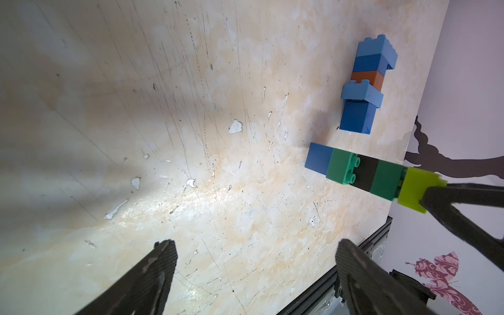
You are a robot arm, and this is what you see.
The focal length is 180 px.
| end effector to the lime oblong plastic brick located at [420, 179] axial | 0.054 m |
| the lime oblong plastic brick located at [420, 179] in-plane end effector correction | 0.134 m to the right and 0.005 m up |
